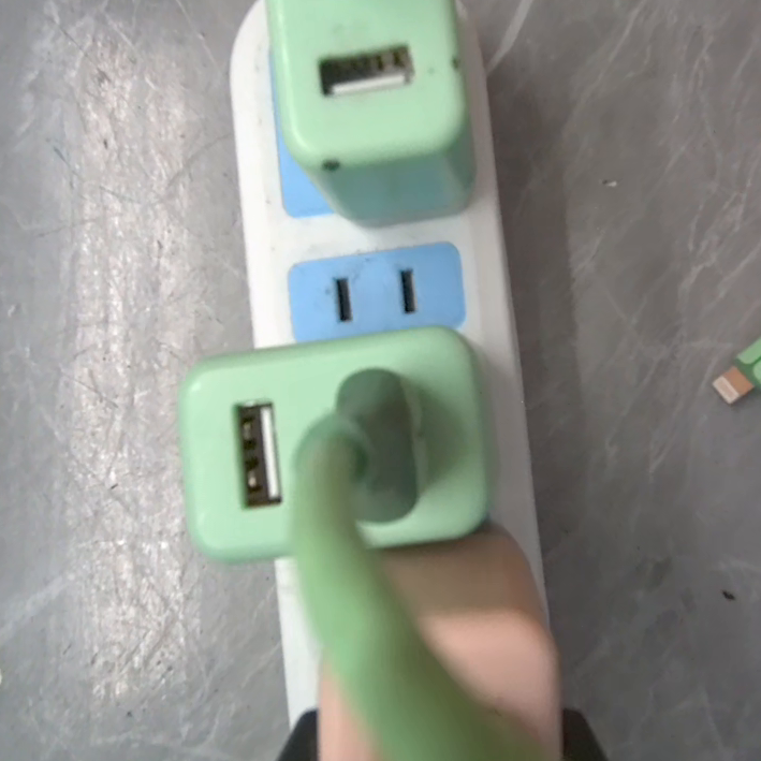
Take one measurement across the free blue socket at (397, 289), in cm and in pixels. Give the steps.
Real size ≈ 3.3 cm
Edge pixels: (288, 299), (463, 284)
Size in the image = sqrt((463 - 288)^2 + (299 - 284)^2) = 176 px
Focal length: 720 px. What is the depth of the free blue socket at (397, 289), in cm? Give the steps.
Depth = focal length * real size / size in the image = 720 * 3.3 / 176 = 13.5 cm
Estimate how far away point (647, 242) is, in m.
0.167
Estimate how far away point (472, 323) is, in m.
0.136
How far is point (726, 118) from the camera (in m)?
0.168
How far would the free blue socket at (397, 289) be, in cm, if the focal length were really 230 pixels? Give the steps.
Depth = focal length * real size / size in the image = 230 * 3.3 / 176 = 4.3 cm
